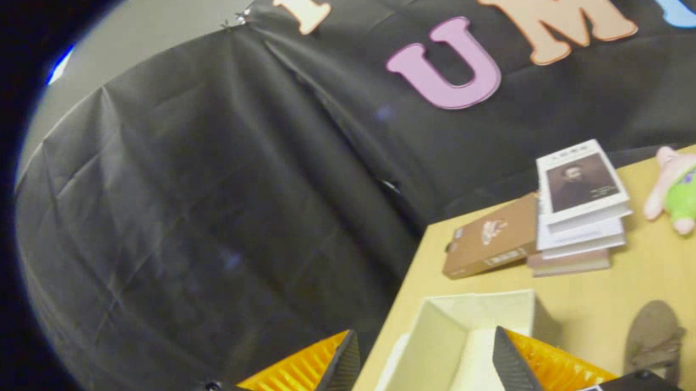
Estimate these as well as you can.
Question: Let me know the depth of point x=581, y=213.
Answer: ~0.361 metres

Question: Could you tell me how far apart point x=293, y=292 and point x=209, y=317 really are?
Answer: ~0.284 metres

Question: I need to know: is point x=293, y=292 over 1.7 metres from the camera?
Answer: no

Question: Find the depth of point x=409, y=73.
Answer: ~0.836 metres

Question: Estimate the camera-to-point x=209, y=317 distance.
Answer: ~0.626 metres

